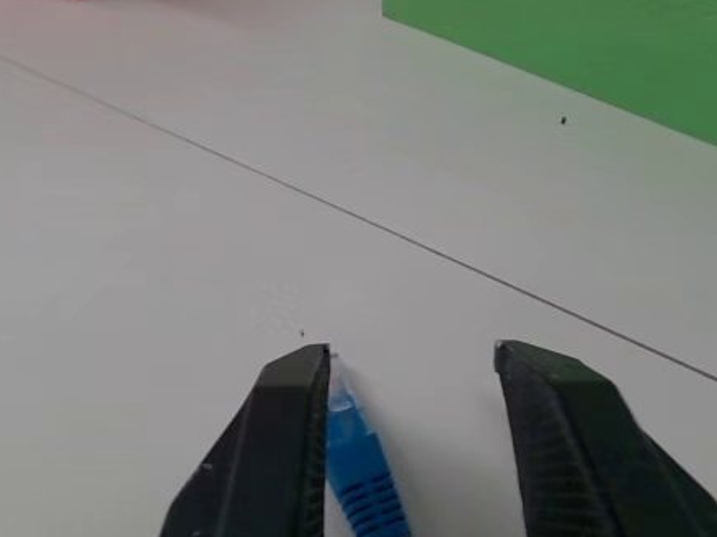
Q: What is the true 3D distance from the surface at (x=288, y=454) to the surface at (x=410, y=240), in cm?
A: 10.0
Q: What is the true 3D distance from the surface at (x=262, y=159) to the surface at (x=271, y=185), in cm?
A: 1.2
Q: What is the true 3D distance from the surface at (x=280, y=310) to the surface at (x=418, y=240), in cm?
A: 4.0
